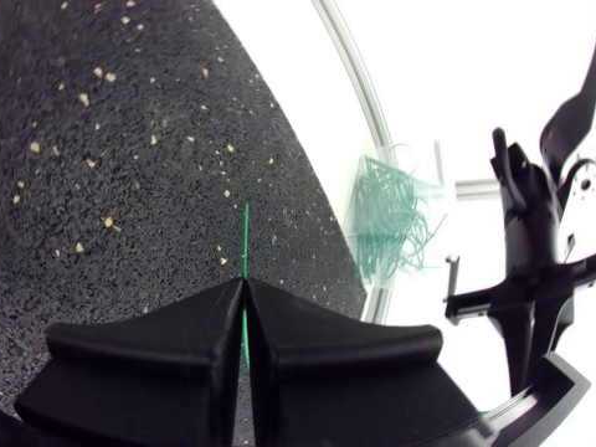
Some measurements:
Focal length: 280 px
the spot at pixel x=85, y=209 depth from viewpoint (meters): 0.112
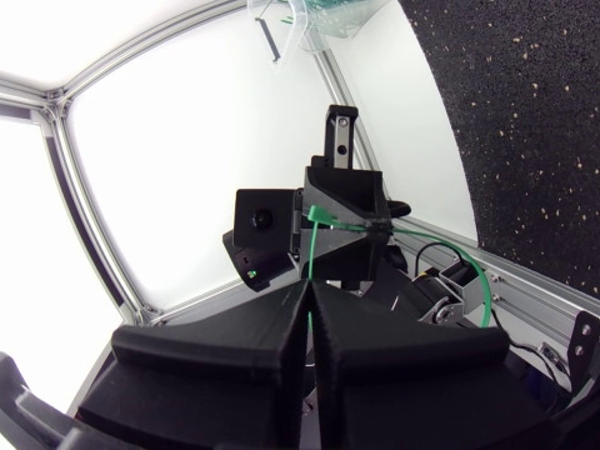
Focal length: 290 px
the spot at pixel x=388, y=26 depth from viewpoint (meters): 0.370
